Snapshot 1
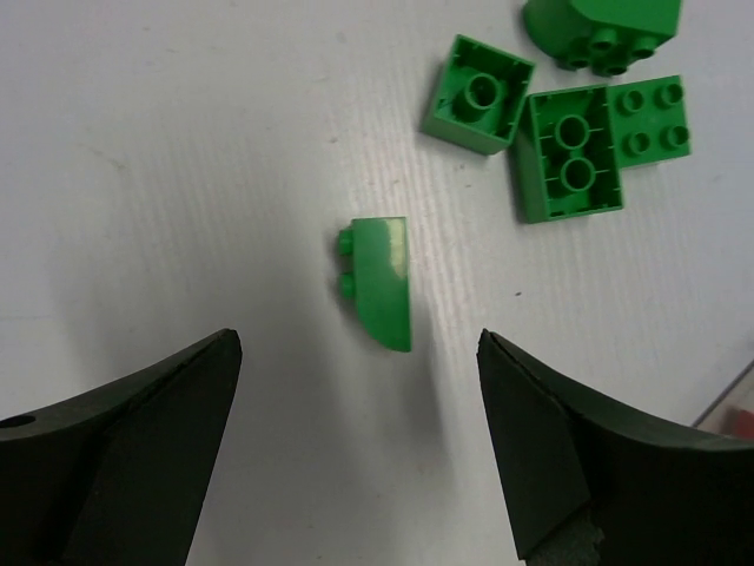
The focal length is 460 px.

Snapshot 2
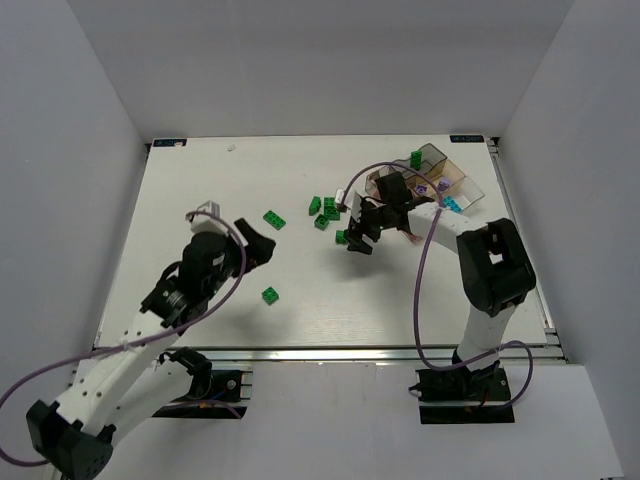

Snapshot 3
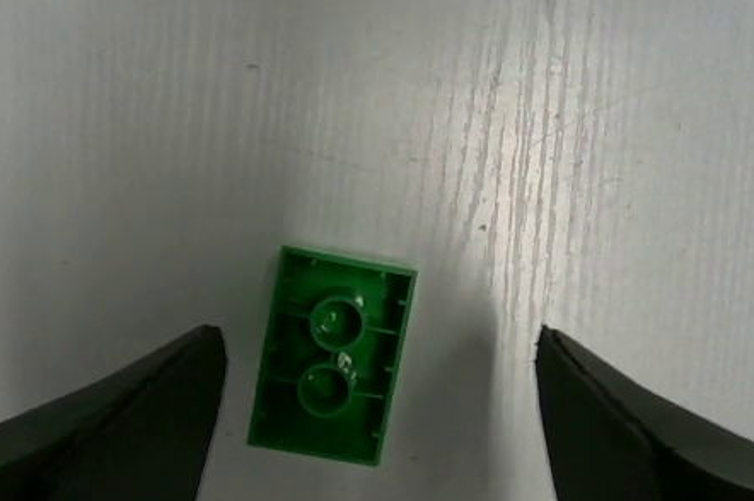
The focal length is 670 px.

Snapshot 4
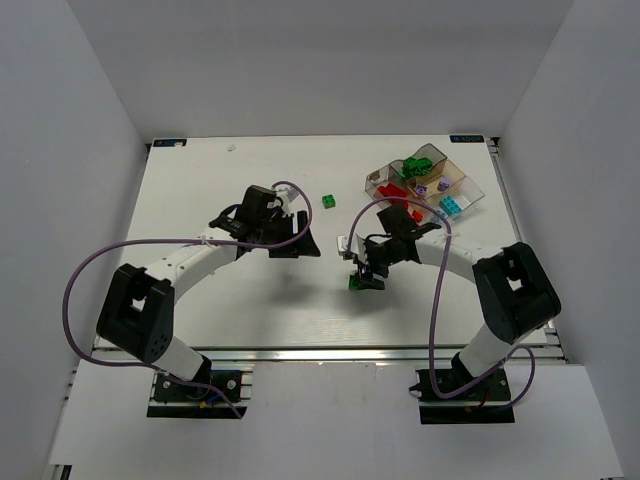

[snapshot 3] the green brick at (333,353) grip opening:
32 millimeters
